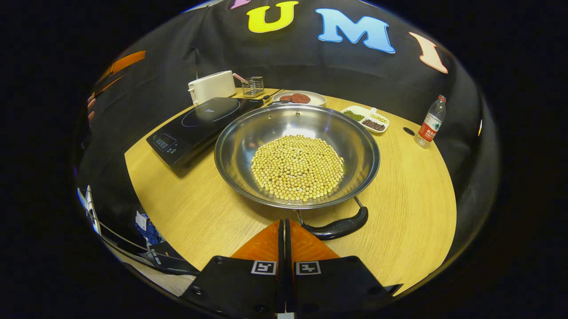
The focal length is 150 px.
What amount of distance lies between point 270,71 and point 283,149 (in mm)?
638

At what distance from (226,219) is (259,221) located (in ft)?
0.167

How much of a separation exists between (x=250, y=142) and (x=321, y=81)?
55.7 centimetres

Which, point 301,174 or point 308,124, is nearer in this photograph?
point 301,174

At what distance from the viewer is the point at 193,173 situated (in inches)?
9.93

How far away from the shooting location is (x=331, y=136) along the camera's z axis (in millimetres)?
286

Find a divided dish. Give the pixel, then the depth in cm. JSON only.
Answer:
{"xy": [366, 119], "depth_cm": 40.3}

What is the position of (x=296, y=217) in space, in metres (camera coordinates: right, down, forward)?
(0.016, 0.090, 0.193)

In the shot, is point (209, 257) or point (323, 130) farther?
point (323, 130)

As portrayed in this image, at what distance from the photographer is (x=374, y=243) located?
148mm

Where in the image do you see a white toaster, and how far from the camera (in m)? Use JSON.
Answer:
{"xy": [211, 86], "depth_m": 0.467}

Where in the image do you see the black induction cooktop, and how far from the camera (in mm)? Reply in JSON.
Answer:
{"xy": [199, 126], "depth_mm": 299}

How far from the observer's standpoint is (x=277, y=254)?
8.2 centimetres

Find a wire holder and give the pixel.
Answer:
(253, 84)

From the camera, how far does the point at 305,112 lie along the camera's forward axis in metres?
0.301

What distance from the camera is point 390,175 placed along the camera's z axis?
24.6 cm

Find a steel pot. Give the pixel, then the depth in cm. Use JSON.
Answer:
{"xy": [297, 128], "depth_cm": 31.2}

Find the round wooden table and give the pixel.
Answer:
[412,191]

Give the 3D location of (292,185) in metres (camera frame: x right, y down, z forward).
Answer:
(0.012, 0.040, 0.224)

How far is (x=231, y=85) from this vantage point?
0.568 meters

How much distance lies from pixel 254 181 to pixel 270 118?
16.2cm

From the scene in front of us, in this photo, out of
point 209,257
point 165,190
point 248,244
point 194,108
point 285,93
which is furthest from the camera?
point 285,93

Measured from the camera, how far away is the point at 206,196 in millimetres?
215
